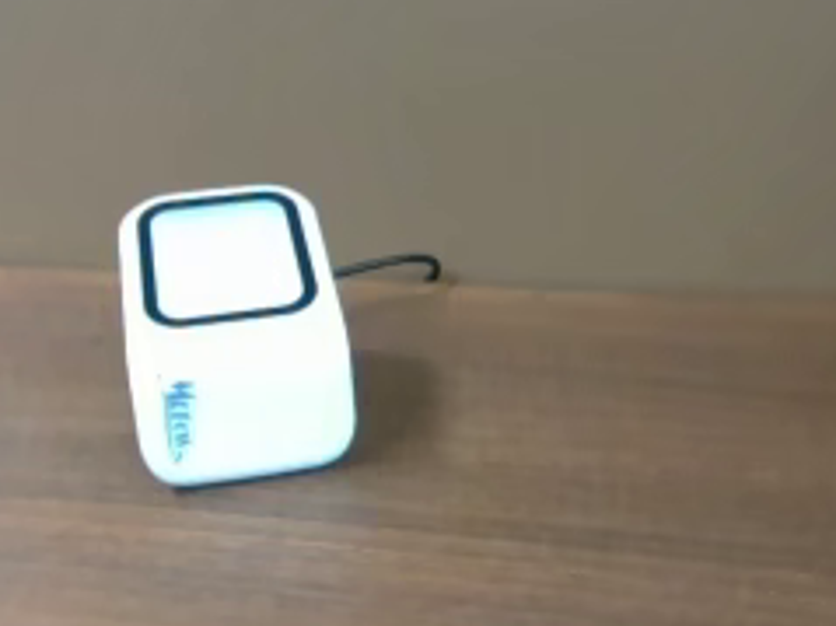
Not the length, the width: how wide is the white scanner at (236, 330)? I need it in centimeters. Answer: About 8.7 cm, judging by the image.
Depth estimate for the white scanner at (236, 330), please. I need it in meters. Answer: 0.468 m from the camera.
